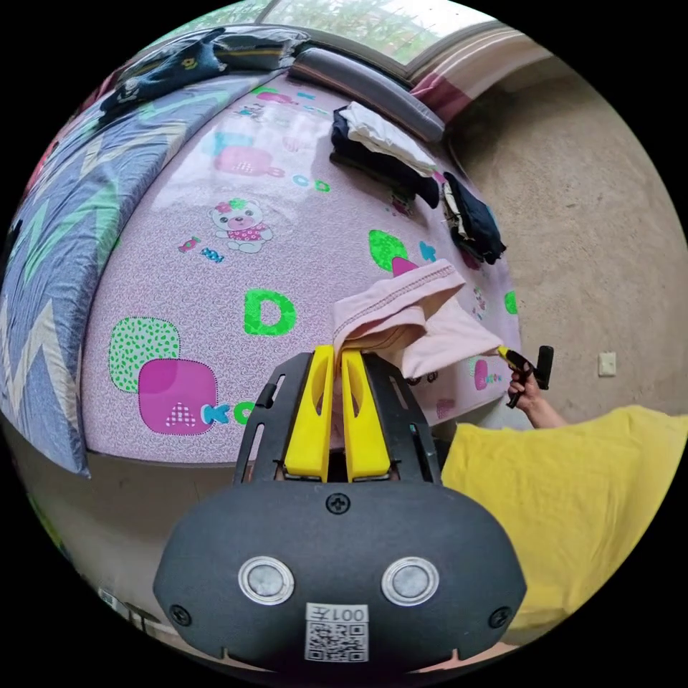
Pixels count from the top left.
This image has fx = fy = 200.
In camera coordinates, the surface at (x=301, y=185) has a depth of 0.346 m.
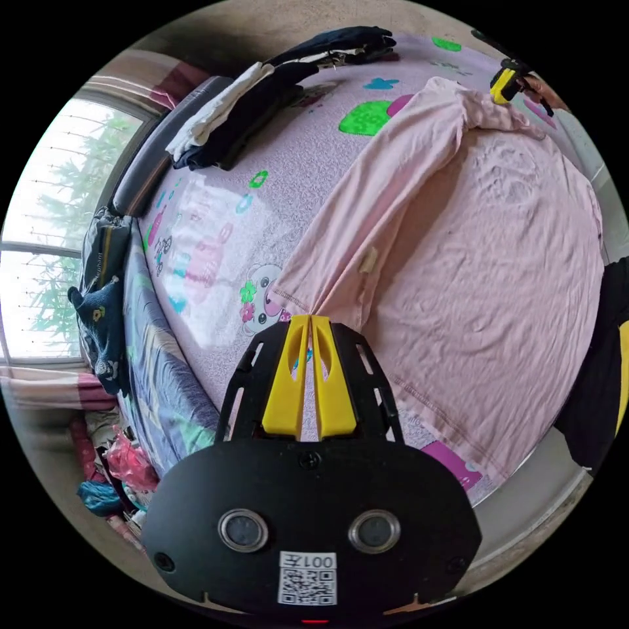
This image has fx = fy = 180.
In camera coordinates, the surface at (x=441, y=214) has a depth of 0.147 m.
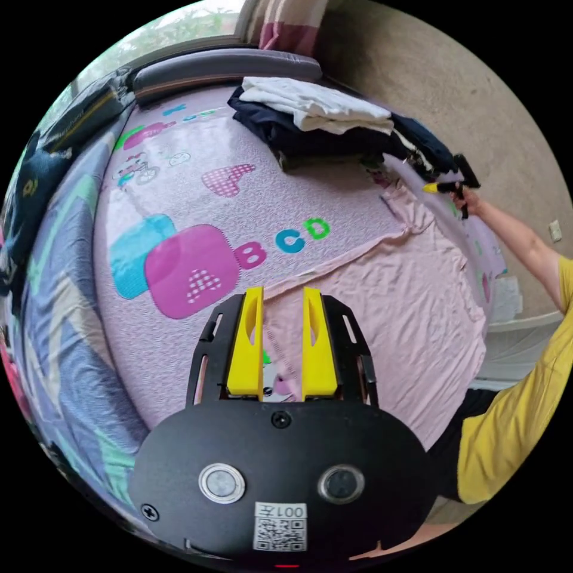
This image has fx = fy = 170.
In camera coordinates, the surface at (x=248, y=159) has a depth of 0.246 m.
